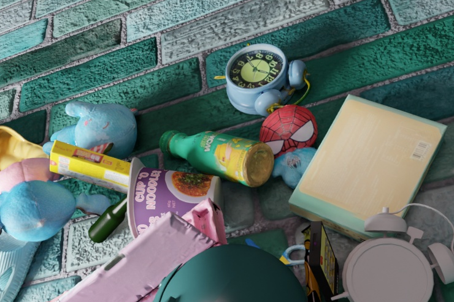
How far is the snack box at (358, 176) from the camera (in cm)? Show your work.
Edges: (398, 109), (337, 231)
True size ≈ 18.8 cm
Size in pixels = √((398 - 337)² + (231 - 109)²) = 136 px
Focal length ≈ 560 px
Distance = focal length × true size / size in pixels = 560 × 18.8 / 136 = 77.4 cm
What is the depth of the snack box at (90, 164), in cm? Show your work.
Edges: (49, 154), (129, 178)
True size ≈ 13.5 cm
Size in pixels = √((129 - 49)² + (178 - 154)²) = 84 px
Distance = focal length × true size / size in pixels = 560 × 13.5 / 84 = 90.0 cm
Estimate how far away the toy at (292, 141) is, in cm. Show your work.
Edges: (290, 104), (290, 187)
True size ≈ 12.6 cm
Size in pixels = 187 - 104 = 83 px
Distance = focal length × true size / size in pixels = 560 × 12.6 / 83 = 85.0 cm
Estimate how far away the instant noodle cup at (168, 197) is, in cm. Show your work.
Edges: (127, 200), (222, 200)
True size ≈ 14.2 cm
Size in pixels = 222 - 127 = 95 px
Distance = focal length × true size / size in pixels = 560 × 14.2 / 95 = 83.7 cm
